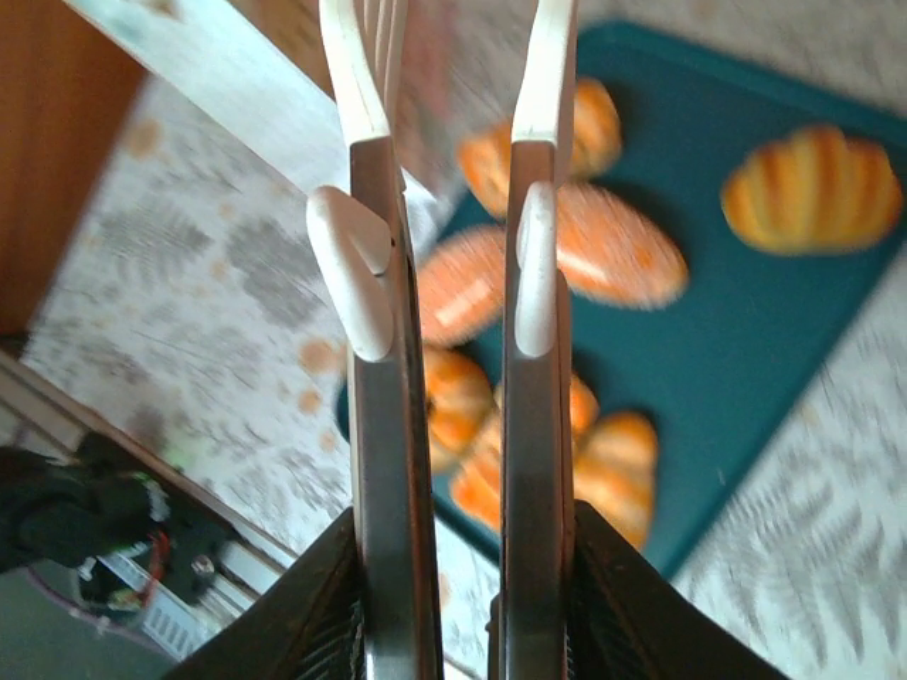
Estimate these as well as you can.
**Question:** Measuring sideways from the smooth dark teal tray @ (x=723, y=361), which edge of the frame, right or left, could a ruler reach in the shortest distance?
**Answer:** right

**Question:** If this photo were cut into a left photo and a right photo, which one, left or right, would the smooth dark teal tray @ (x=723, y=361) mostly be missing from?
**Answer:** left

